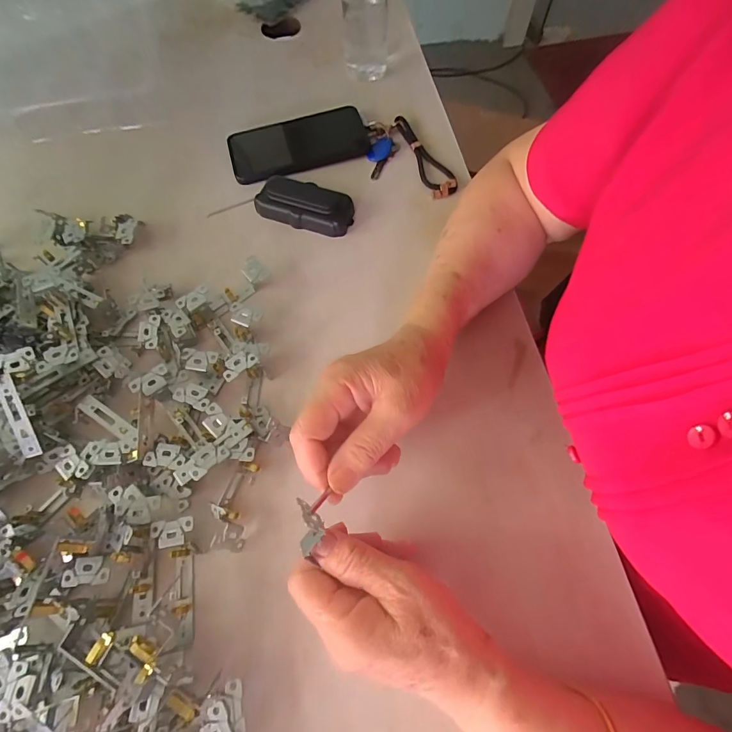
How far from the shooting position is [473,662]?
8.67 inches

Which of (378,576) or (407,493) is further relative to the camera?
(407,493)

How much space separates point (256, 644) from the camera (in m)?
0.288

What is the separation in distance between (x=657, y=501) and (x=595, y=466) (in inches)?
1.49

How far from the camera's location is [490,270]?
339 mm

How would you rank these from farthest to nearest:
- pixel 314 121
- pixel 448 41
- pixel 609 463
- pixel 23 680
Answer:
pixel 448 41, pixel 314 121, pixel 23 680, pixel 609 463

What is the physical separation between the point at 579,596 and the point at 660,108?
31.9cm

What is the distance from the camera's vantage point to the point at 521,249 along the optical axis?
354 millimetres

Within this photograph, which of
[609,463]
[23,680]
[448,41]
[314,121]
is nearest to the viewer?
[609,463]

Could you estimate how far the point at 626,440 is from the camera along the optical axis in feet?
0.715

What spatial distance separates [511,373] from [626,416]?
14.7cm

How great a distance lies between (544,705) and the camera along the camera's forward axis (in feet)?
0.731

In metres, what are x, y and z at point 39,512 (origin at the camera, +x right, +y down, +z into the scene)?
(-0.270, 0.121, 0.322)

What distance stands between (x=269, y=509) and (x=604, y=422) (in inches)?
9.92

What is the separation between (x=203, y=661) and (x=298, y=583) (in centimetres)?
12.6

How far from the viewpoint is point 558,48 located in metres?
1.907

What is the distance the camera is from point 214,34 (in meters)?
0.554

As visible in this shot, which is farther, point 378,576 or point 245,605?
point 245,605

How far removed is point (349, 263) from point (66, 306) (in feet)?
0.910

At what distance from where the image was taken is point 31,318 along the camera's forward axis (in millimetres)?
363

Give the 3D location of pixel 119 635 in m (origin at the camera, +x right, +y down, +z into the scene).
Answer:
(-0.167, 0.183, 0.265)

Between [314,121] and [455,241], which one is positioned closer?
[455,241]

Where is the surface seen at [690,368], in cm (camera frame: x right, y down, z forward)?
(16.6, 0.1, 19.9)
